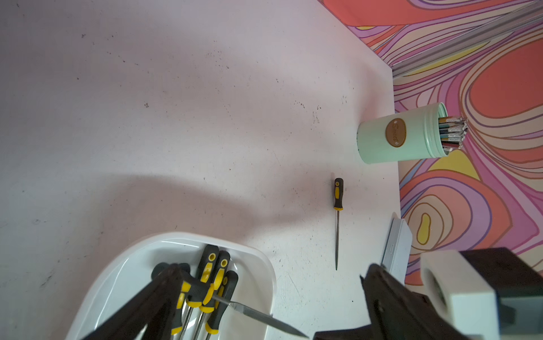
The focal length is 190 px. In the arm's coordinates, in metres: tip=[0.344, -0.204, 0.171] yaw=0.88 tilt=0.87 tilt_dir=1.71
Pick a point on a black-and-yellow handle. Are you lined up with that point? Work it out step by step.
Black-and-yellow handle: at (338, 182)
Where the gripper would land if lowered vertically: (186, 229)
Error right in the picture ≈ 0.283 m
Error up in the picture ≈ 0.059 m
Picture right, in the arm's axes = (cos(yaw), sin(yaw)) = (cos(0.88), sin(0.88)) = (0.637, 0.771)
Picture up, in the arm's axes = (-sin(yaw), cos(yaw)) = (-0.771, 0.637)
Move = error right × picture right + error up × picture up = 0.283 × (0.637, 0.771) + 0.059 × (-0.771, 0.637) = (0.135, 0.256) m
New position = tip + move = (0.344, -0.204) + (0.135, 0.256) = (0.479, 0.052) m
Length of the move = √(0.135² + 0.256²) = 0.289 m
Lined up (within 0.02 m)? 0.289 ≥ 0.02, so no
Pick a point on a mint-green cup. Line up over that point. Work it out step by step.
Mint-green cup: at (400, 136)
Where the gripper would land if lowered vertically: (186, 229)
Error right in the picture ≈ 0.387 m
Error up in the picture ≈ 0.147 m
Picture right, in the arm's axes = (cos(yaw), sin(yaw)) = (cos(0.88), sin(0.88)) = (0.637, 0.771)
Picture up, in the arm's axes = (-sin(yaw), cos(yaw)) = (-0.771, 0.637)
Move = error right × picture right + error up × picture up = 0.387 × (0.637, 0.771) + 0.147 × (-0.771, 0.637) = (0.133, 0.392) m
New position = tip + move = (0.344, -0.204) + (0.133, 0.392) = (0.477, 0.188) m
Length of the move = √(0.133² + 0.392²) = 0.414 m
Lined up to begin with (within 0.02 m)? 0.414 ≥ 0.02, so no
